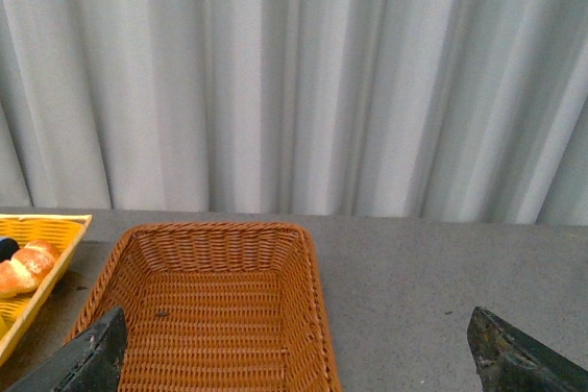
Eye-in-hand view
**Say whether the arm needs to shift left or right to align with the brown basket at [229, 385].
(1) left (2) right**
(1)

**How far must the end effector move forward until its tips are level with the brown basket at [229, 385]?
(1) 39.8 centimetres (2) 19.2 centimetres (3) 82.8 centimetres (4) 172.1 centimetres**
(2)

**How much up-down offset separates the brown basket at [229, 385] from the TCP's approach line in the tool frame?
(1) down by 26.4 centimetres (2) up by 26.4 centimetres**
(1)

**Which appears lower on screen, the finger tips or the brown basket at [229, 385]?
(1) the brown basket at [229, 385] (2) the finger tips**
(1)

